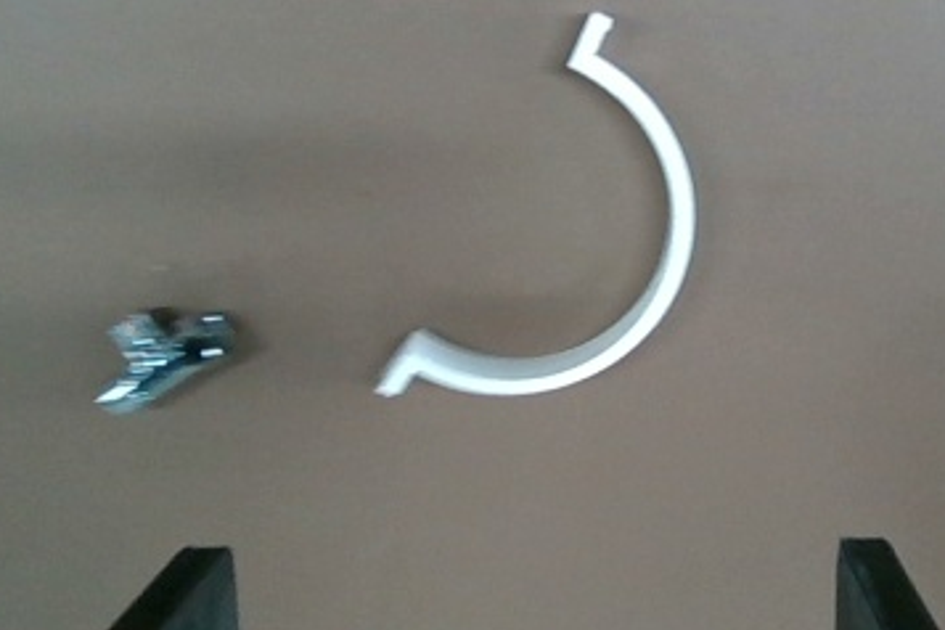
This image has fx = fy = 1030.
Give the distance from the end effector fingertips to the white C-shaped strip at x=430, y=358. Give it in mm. Estimated at 305 millimetres.
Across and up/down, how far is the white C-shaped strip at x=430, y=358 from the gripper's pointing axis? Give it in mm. The gripper should go 69 millimetres left and 45 millimetres down.
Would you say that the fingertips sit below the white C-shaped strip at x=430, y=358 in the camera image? Yes.
